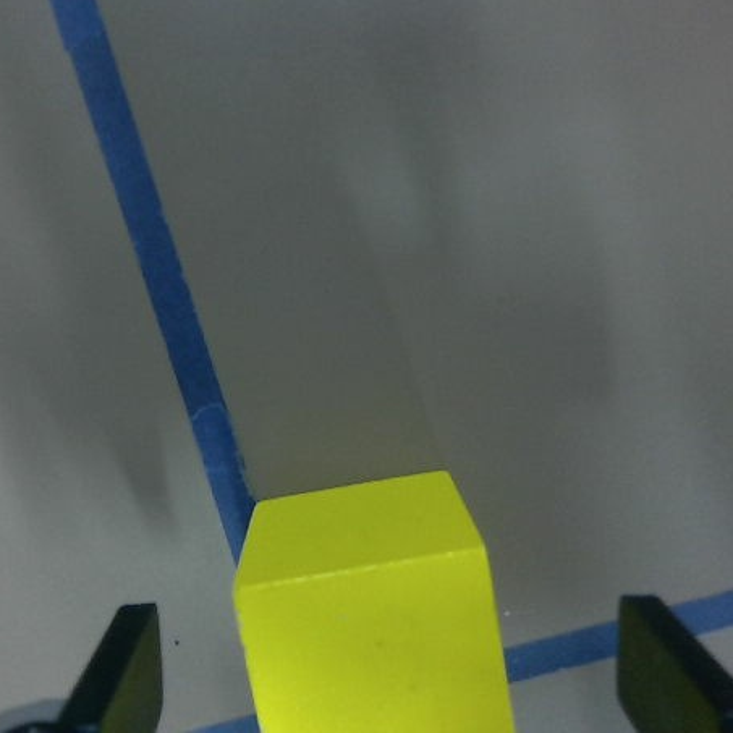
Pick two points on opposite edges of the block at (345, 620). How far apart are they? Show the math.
Physical size: about 4.9 cm
Edge pixels: (241, 637), (494, 598)
Size in pixels = sqrt((494 - 241)^2 + (637 - 598)^2) = 256 px
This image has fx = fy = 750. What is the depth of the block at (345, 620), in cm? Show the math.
Depth = focal length * physical size / size in pixels = 750 * 4.9 / 256 = 14.4 cm
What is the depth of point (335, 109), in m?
0.179
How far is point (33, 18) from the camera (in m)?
0.176
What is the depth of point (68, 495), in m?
0.193
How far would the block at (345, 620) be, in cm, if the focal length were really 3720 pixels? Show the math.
Depth = focal length * physical size / size in pixels = 3720 * 4.9 / 256 = 71.2 cm
